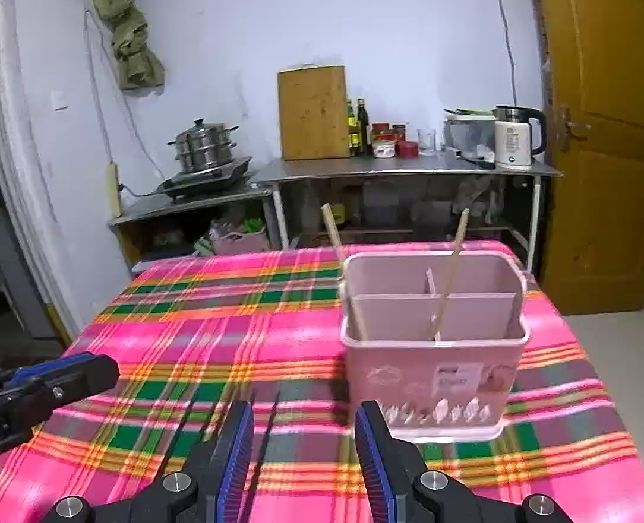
Of the spot at pixel (392, 178) and the spot at pixel (18, 159), which one is farther from the camera?
=> the spot at pixel (392, 178)
Please report the distance between the lens and the spot at pixel (476, 257). A rough figure will do.
=> 0.3 m
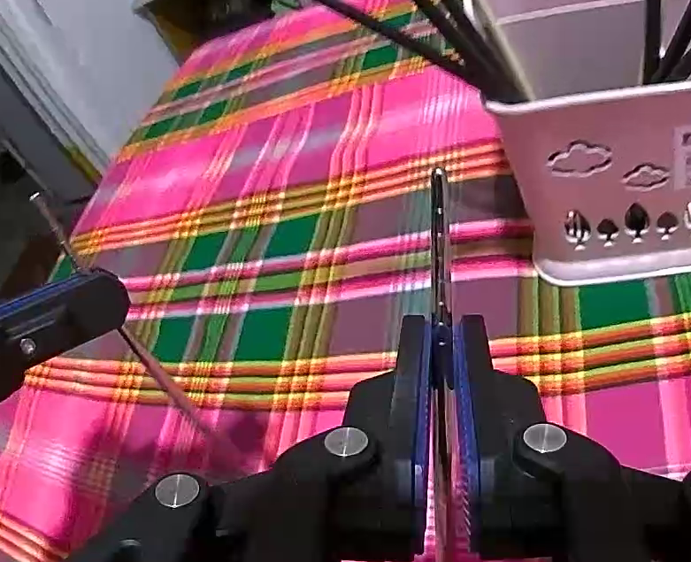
Of the spot at pixel (42, 322) and the spot at pixel (408, 440), which one is farther from the camera?
=> the spot at pixel (42, 322)
Please report the distance between the lens and the spot at pixel (2, 133). A rough figure will do.
=> 2.2 m
